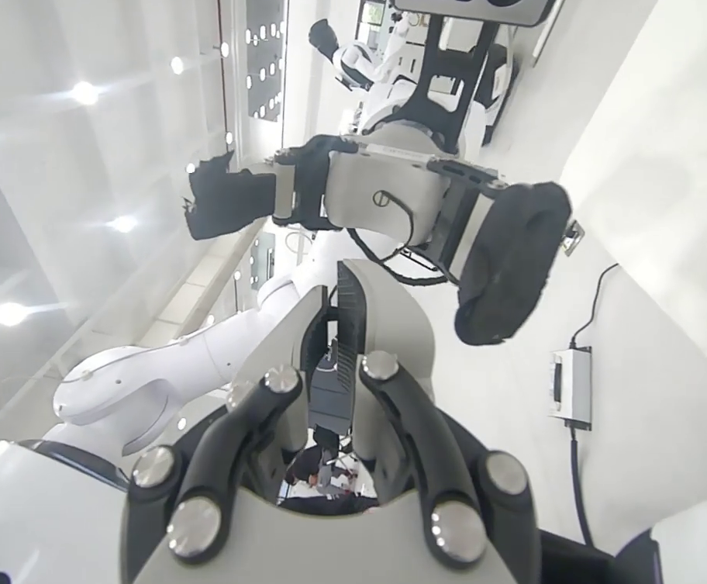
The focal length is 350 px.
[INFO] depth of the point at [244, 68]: 6.12 m
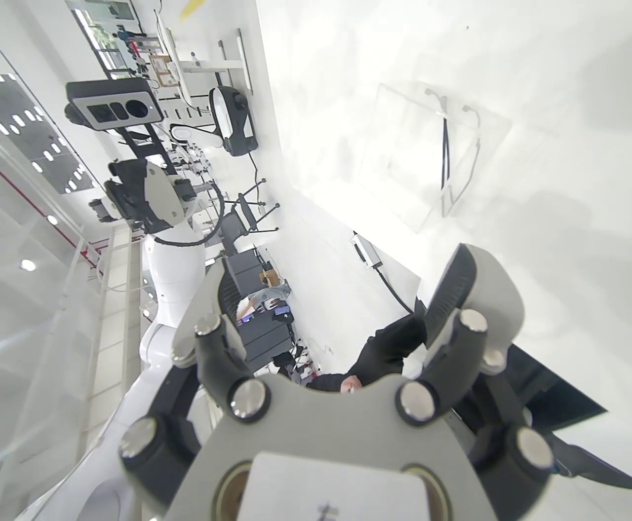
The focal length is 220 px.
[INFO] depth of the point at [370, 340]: 0.91 m
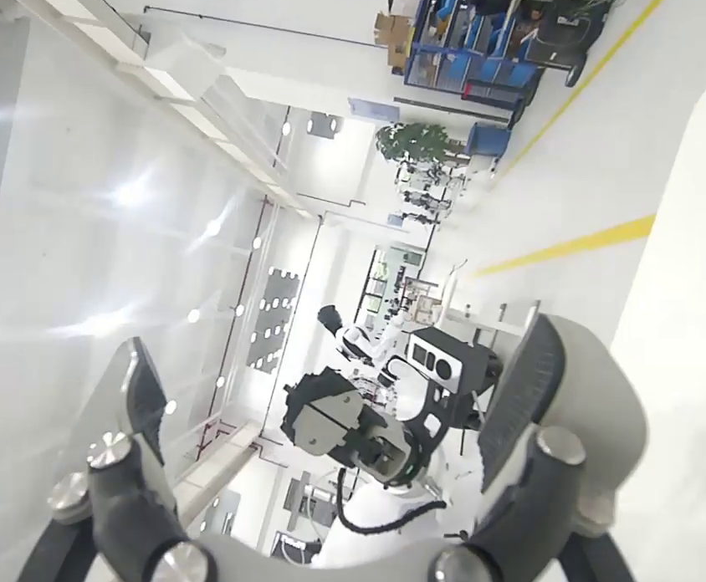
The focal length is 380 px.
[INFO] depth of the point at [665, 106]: 2.02 m
